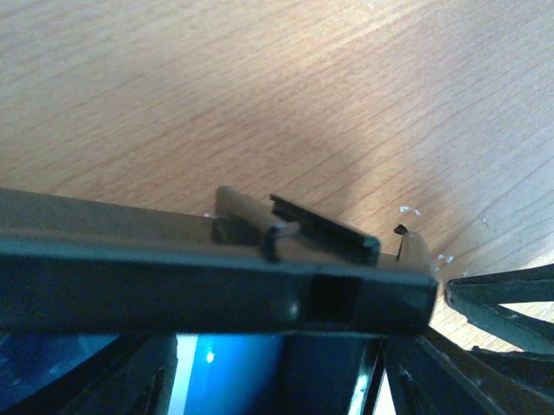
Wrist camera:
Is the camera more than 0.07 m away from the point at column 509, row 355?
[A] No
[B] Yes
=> [B]
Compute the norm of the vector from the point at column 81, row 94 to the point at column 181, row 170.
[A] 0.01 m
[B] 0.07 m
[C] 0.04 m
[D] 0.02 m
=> [C]
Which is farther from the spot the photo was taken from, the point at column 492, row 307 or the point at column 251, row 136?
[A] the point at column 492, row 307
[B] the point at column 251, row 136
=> [A]
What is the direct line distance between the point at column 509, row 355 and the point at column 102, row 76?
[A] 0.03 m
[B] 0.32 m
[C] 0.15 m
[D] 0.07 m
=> [C]
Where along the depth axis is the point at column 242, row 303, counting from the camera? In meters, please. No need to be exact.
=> 0.04 m
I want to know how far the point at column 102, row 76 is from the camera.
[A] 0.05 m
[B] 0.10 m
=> [B]
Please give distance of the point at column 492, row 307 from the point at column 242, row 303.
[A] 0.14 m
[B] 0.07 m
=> [A]
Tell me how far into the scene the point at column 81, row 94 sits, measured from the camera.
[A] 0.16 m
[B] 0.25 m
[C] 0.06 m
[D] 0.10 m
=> [D]
